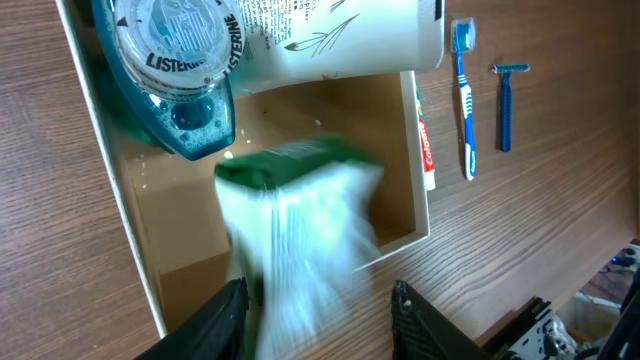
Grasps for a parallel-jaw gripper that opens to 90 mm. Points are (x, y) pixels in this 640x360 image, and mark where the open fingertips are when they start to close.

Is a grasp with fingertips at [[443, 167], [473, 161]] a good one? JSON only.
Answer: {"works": false, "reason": "slips"}

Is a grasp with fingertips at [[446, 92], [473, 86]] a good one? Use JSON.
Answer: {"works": true}

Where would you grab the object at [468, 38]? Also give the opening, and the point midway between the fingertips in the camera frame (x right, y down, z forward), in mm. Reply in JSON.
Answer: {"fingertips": [[444, 88], [474, 87]], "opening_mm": 52, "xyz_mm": [165, -109, 381]}

